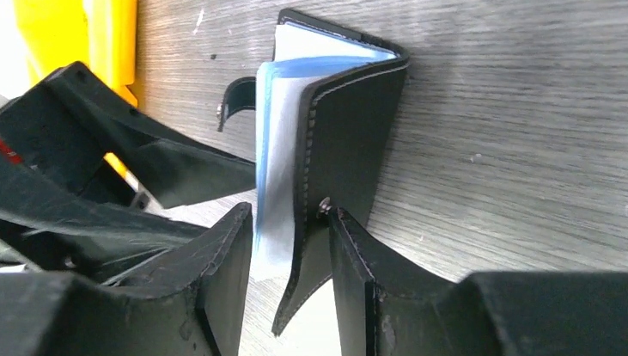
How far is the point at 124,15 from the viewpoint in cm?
32.0

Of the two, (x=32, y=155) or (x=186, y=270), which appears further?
(x=32, y=155)

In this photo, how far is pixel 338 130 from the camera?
12.8 cm

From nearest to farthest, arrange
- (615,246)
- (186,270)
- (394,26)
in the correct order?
(186,270), (615,246), (394,26)

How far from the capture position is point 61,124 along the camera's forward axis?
0.609 feet

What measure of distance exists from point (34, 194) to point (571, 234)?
0.20m

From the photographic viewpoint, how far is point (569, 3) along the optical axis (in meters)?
0.11

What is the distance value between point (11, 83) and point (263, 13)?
58.4 cm

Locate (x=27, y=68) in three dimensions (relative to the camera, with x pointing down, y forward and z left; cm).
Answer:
(-13.0, 41.7, 33.9)

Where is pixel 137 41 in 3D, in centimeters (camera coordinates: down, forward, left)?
(-13.4, 35.3, 17.3)

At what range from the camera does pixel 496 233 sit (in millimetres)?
149

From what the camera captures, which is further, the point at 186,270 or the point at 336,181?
the point at 336,181

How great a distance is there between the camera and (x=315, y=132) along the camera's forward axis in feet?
0.39

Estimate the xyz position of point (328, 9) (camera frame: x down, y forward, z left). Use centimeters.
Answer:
(-8.2, 17.8, -0.7)

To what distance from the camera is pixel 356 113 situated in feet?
0.44

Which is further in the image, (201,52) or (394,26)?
(201,52)

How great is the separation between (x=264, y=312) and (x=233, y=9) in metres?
0.23

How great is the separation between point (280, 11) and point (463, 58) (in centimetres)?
10.6

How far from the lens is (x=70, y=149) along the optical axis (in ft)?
0.61

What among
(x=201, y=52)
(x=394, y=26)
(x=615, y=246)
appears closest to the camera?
(x=615, y=246)

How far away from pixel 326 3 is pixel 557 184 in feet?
0.41

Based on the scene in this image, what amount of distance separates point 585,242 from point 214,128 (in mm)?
243

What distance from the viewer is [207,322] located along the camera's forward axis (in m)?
0.07
